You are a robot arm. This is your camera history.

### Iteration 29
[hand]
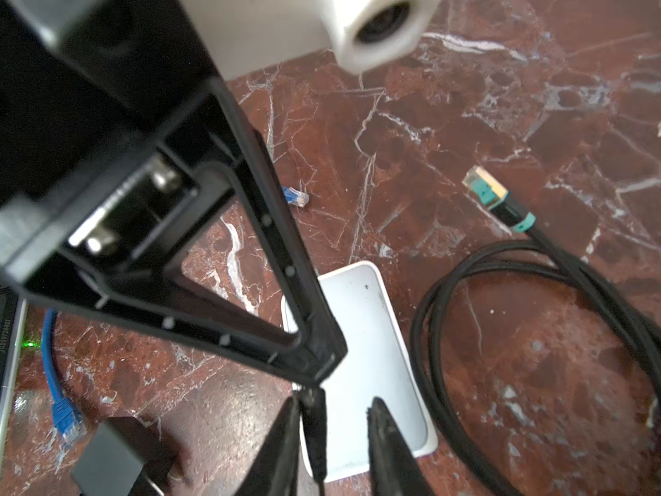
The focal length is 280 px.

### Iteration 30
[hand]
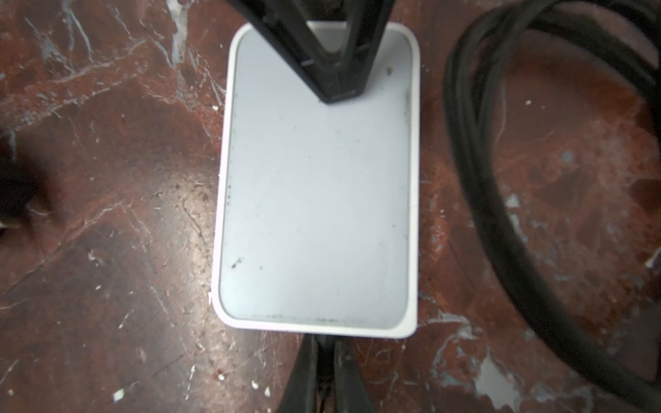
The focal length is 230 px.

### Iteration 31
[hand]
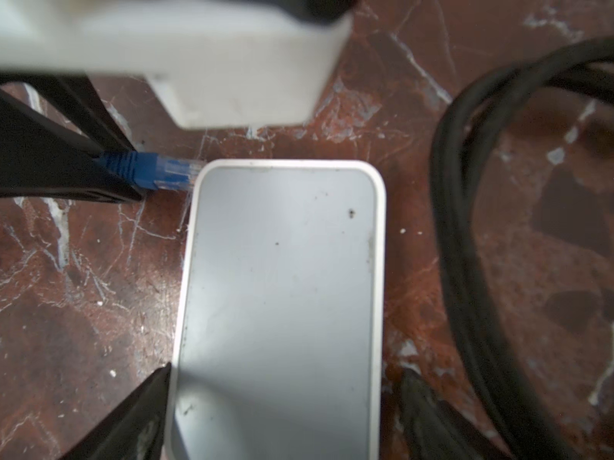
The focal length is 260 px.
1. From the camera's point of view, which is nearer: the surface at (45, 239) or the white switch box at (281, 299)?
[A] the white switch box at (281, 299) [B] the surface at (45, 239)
A
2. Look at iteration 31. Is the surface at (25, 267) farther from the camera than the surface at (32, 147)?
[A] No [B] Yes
B
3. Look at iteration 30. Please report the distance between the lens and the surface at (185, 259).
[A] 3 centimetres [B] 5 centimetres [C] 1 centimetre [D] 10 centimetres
D
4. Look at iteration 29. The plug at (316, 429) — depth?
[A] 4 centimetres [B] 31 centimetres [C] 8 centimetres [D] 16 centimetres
C
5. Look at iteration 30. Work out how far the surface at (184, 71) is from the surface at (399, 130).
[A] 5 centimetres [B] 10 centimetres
B
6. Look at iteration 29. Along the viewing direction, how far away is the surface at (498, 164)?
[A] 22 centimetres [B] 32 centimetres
A
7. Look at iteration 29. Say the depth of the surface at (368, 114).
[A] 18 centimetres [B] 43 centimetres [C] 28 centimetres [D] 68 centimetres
C
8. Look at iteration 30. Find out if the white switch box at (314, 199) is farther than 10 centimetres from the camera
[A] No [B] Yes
A
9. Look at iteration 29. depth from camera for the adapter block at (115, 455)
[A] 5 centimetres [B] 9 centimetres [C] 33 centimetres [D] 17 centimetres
D
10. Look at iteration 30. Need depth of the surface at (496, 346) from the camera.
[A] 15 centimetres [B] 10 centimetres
B
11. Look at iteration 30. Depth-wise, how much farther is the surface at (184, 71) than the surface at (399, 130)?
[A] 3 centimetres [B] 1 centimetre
A
